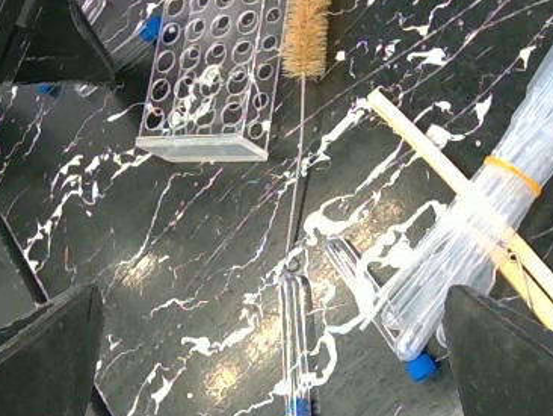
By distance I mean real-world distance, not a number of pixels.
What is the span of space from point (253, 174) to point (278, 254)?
5.3 centimetres

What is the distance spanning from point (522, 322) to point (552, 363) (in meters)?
0.022

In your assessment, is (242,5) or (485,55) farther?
(242,5)

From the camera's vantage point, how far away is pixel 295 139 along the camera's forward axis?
351 mm

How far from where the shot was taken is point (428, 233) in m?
0.273

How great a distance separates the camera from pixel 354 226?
1.052 feet

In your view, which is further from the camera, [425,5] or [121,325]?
[121,325]

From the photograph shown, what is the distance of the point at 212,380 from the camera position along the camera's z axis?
0.340 m

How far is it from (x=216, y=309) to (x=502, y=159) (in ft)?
0.593

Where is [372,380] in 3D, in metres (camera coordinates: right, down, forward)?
(0.049, 0.087, 0.297)

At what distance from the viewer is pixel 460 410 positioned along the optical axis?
0.901 feet

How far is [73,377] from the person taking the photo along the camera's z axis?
127 mm

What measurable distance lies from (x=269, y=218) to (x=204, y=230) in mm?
46

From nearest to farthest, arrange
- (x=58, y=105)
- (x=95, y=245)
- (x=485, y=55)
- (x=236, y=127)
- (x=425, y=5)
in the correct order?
1. (x=485, y=55)
2. (x=425, y=5)
3. (x=236, y=127)
4. (x=95, y=245)
5. (x=58, y=105)

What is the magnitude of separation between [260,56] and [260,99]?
2.9 centimetres

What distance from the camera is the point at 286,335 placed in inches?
12.78

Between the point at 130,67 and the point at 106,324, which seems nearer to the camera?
the point at 106,324

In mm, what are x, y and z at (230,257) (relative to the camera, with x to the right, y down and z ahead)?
(-27, 30, 353)

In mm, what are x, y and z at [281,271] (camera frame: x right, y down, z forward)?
(3, 36, 334)

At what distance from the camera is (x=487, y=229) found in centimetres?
25.7

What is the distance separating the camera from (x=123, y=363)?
372 mm

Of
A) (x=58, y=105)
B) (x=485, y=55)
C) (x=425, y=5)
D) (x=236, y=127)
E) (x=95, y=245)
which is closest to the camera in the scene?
(x=485, y=55)

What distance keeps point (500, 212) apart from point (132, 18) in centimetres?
30.9
